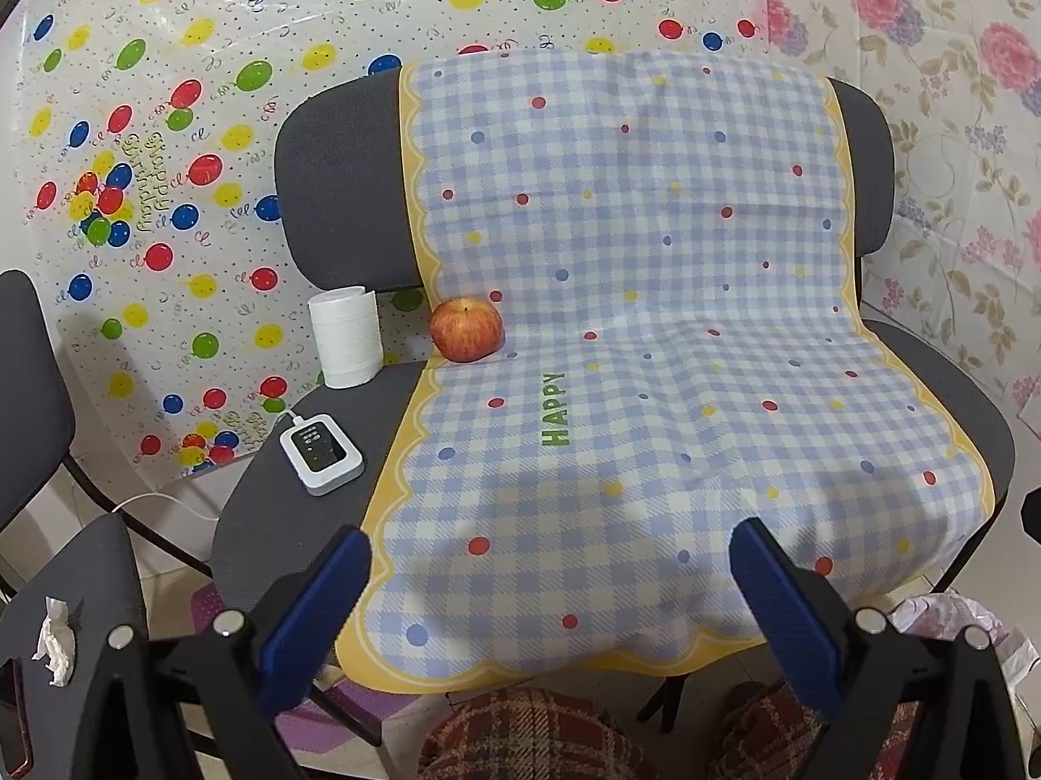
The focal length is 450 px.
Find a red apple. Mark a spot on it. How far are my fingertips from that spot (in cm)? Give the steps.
Where the fingertips would meet: pixel (548, 522), depth ≈ 13.1 cm
Red apple: pixel (464, 324), depth ≈ 48.1 cm
Ahead = object depth − fingertip depth = 48.1 − 13.1 = 35.0 cm
Right of the fingertips ≈ -9.3 cm
Down from the fingertips ≈ -12.6 cm
Total distance = √(ahead² + right² + down²) = √(35.0² + (-9.3)² + (-12.6)²) = 38.3 cm
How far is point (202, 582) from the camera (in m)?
0.70
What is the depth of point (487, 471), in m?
0.36
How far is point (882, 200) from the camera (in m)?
0.47
